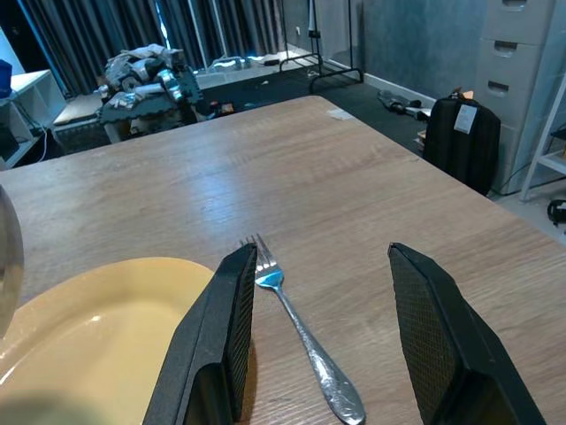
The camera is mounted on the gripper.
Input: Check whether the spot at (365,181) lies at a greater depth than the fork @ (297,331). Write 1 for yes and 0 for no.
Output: 1
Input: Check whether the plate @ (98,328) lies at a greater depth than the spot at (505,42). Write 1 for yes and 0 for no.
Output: 0
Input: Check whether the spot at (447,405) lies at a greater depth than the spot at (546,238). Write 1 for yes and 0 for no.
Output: 0
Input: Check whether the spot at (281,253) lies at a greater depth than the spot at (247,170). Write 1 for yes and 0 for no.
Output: 0
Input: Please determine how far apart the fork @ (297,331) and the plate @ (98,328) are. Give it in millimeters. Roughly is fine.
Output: 148
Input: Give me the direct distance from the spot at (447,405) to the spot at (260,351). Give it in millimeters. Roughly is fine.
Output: 173
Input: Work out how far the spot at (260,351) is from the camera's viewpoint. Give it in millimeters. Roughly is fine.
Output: 230
